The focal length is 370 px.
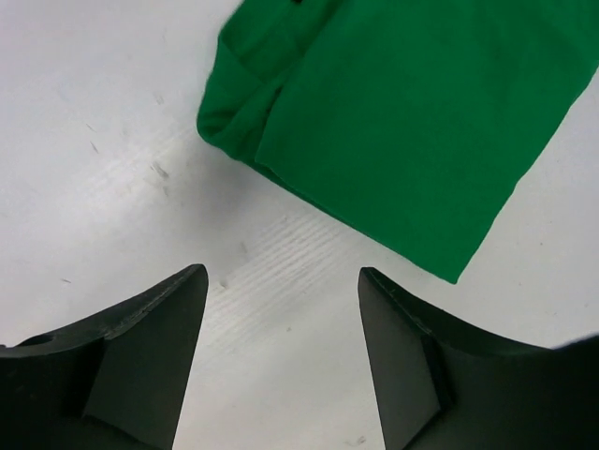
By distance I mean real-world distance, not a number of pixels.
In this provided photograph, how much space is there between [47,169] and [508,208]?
33.8cm

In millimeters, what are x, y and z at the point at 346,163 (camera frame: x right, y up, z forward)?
(33, 44, 237)

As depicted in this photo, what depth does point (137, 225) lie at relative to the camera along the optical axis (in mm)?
238

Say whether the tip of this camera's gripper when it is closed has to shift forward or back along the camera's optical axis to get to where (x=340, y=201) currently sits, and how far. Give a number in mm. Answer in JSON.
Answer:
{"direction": "forward", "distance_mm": 93}

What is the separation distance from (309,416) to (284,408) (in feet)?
0.077

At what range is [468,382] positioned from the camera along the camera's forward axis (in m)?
0.060

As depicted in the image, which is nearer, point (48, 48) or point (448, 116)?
point (48, 48)

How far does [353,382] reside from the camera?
30.3 centimetres

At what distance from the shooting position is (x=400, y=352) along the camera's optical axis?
9.6cm

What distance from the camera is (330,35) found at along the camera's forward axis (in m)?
0.218

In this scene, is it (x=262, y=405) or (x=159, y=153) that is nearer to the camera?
(x=159, y=153)

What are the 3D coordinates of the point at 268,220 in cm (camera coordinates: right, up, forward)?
(-1.9, 0.7, 25.7)

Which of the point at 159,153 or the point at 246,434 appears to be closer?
the point at 159,153

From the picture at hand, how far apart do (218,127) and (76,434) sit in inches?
7.47

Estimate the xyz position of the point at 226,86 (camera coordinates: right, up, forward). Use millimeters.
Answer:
(-42, 88, 223)

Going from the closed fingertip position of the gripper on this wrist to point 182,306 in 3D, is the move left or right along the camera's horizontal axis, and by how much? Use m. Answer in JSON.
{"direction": "left", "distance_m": 0.032}

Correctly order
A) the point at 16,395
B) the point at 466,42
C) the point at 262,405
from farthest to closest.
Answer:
the point at 262,405 → the point at 466,42 → the point at 16,395

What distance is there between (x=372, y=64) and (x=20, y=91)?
20.9 centimetres

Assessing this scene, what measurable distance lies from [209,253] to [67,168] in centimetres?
10.1

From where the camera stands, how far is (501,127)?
248 millimetres

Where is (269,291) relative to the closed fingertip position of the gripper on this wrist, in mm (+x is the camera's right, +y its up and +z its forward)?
(-14, -27, 119)

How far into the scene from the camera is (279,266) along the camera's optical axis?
26.6 cm

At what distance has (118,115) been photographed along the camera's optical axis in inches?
8.72

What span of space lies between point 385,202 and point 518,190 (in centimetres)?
13.4

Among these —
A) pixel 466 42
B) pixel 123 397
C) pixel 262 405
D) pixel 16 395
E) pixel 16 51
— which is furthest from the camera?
pixel 262 405

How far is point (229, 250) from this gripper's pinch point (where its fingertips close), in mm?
113

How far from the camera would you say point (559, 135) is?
297 millimetres
